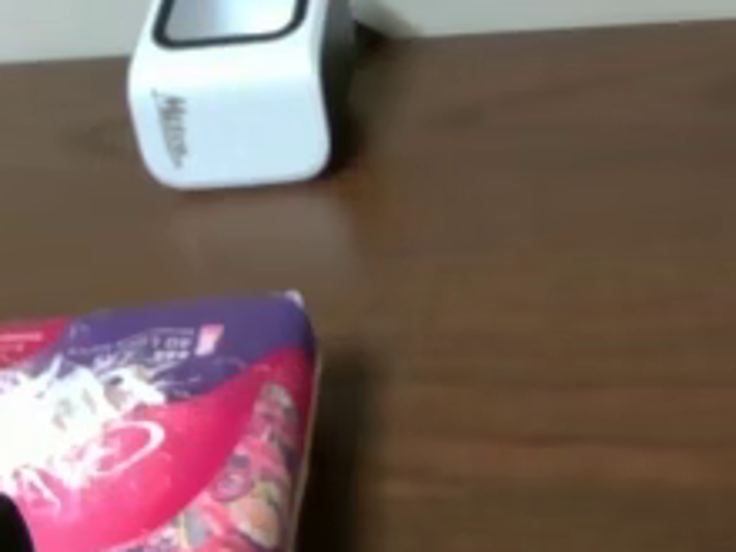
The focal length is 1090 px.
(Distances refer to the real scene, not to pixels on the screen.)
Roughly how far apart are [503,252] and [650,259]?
58 mm

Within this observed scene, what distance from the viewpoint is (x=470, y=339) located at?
38.8 centimetres

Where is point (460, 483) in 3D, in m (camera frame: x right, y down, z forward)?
(0.029, 0.062, 0.334)

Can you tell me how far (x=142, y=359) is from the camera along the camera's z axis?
0.315 metres

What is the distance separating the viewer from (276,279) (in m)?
0.445

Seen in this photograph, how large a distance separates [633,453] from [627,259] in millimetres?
102

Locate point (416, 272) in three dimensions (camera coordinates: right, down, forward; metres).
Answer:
(0.020, -0.002, 0.429)

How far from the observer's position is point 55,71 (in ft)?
2.211

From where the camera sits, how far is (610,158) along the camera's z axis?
46.8 cm

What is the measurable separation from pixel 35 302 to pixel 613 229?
0.767ft

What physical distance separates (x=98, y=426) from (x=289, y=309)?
0.220 ft

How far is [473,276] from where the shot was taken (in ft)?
1.373

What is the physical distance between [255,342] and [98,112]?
1.100 ft

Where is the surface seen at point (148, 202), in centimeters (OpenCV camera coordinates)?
(-9.6, -3.4, 51.8)

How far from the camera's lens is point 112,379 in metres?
0.307

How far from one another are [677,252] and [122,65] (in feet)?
1.270

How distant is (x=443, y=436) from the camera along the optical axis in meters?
0.352

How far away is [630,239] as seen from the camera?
41.7 cm
